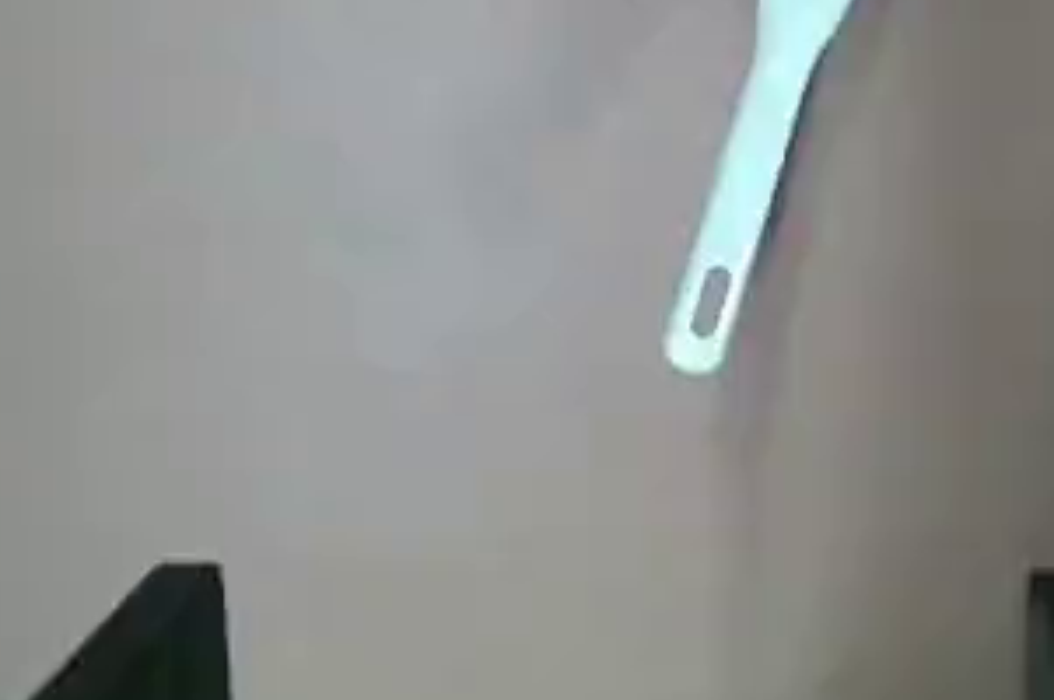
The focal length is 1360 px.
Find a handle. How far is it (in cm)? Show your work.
Location: (737, 218)
Edges: (687, 372), (781, 68)
Apparent span = √((781 − 687)² + (372 − 68)²) = 318 px
Actual span ≈ 12.1 cm
Depth = focal length × actual span / apparent span = 1360 × 12.1 / 318 = 51.7 cm
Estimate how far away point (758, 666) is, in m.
0.650
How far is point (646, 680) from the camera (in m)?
0.653
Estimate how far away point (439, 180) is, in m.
0.587
